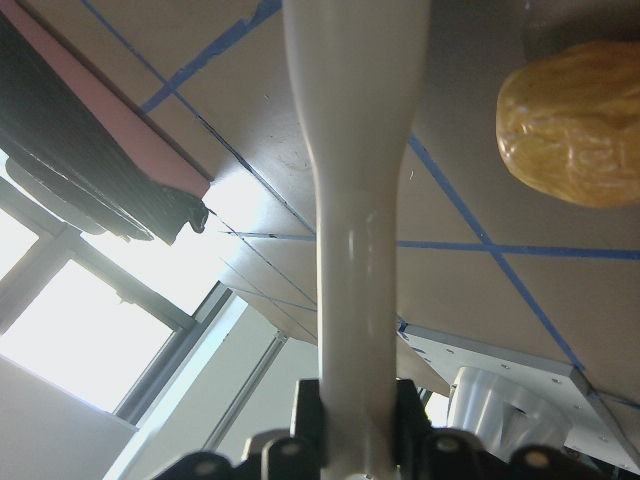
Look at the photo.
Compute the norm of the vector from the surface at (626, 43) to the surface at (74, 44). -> Roughly 20.5in in a straight line.
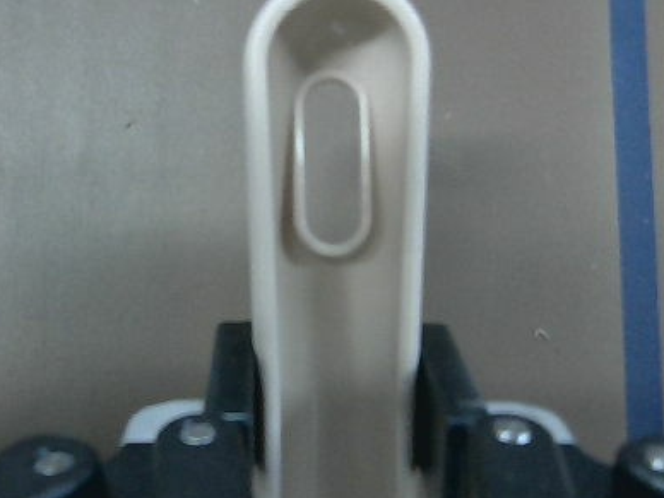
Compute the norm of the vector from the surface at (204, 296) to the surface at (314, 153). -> Roughly 1.9in in a straight line.
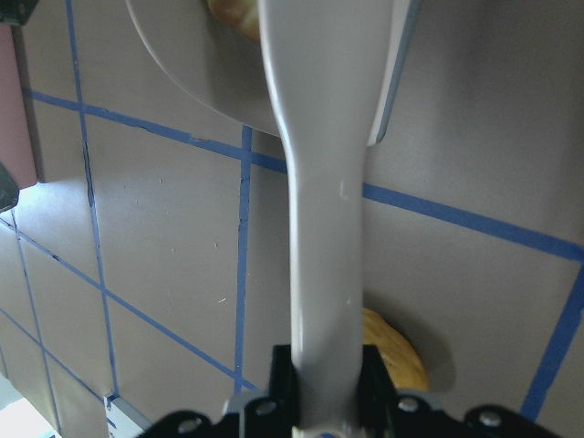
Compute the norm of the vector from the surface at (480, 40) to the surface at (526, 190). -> Roughly 3.2in in a straight line.
